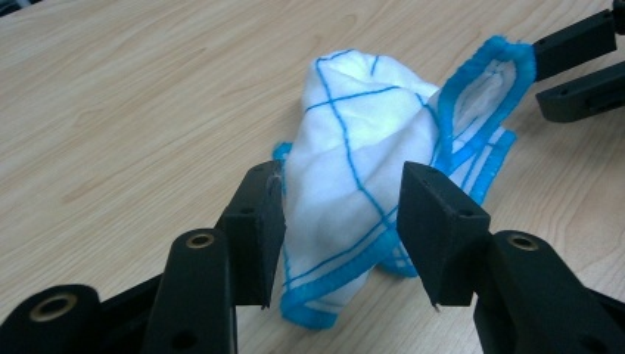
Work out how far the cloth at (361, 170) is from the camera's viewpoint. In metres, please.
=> approximately 0.131 m
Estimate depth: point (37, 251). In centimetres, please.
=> approximately 16.9 cm
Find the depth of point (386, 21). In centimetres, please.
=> approximately 26.9 cm
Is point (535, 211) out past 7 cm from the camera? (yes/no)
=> yes
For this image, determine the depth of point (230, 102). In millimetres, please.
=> approximately 224 mm
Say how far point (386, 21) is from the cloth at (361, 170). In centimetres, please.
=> approximately 19.4 cm
